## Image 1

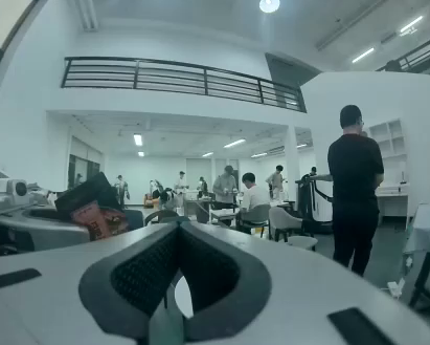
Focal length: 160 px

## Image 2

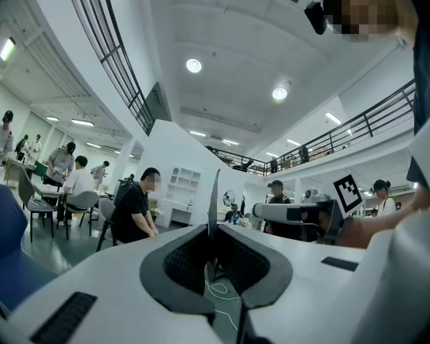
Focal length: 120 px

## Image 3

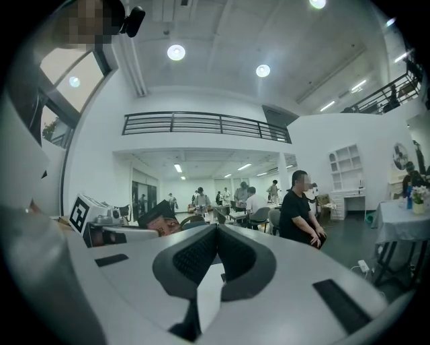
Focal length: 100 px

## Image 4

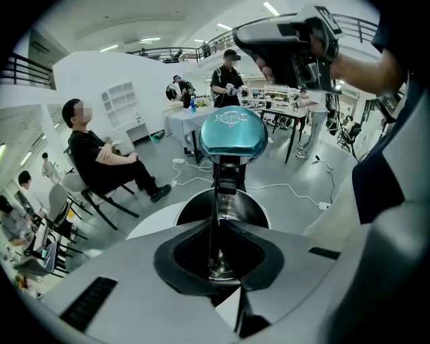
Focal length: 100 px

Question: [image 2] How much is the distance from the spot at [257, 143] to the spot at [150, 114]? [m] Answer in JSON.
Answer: {"estimate_m": 7.31}

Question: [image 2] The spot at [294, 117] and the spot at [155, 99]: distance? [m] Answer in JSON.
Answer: {"estimate_m": 7.84}

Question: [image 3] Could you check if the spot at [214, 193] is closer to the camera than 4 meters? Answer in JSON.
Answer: {"estimate": false}

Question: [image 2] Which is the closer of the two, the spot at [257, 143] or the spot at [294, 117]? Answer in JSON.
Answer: {"estimate": "spot at [294, 117]"}

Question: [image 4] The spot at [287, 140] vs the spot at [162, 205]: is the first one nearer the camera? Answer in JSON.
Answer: {"estimate": false}

